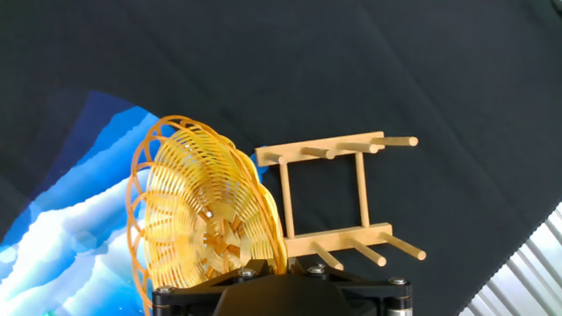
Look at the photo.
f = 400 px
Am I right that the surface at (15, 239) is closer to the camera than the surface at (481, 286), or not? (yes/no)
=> yes
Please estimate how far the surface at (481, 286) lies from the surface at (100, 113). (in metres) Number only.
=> 0.529
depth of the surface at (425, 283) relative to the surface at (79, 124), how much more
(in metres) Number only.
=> 0.098
